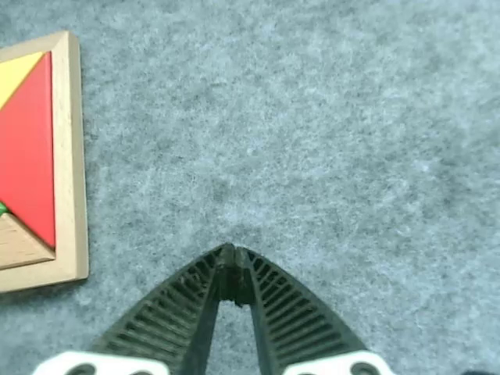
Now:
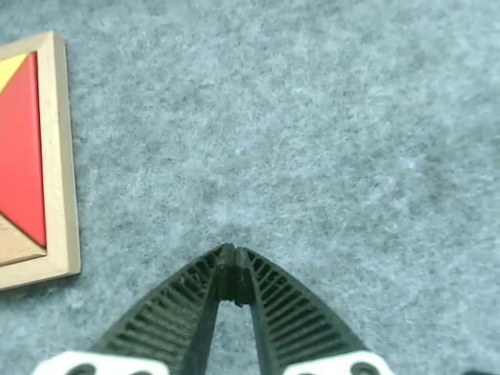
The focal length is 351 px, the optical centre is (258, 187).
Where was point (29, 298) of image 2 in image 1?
[37, 294]
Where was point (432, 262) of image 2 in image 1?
[444, 266]
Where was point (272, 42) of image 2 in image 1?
[285, 42]
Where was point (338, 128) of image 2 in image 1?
[351, 129]
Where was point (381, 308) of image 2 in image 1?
[392, 312]
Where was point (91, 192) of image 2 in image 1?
[101, 189]
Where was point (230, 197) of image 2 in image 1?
[240, 197]
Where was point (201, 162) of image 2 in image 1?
[213, 161]
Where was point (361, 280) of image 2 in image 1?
[372, 283]
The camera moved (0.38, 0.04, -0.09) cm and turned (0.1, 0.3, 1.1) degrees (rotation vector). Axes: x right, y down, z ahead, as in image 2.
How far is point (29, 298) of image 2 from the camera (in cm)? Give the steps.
In image 1: (37, 294)
Lens distortion: small
Without the rotation = (37, 294) rotated by (-0.1, -0.3, -1.1) degrees = (36, 299)
Parallax in x = 36 - 29 = 7 px, too small to triangulate
Depth by eye ≈ 15.6 cm
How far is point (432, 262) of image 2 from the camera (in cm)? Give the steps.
In image 1: (444, 266)
Lens distortion: small
Without the rotation = (444, 266) rotated by (-0.1, -0.3, -1.1) degrees = (443, 263)
Parallax in x = 443 - 432 = 11 px
Pixels from centre = 443 - 258 = 185 px
Depth = (focal length × move right - pixels from centre × move ahead) / parallax = (351 × 0.38 - 185 × (-0.09)) / 11 = (133.38 - (-16.65)) / 11 = 150.03 / 11 = 13.6 cm
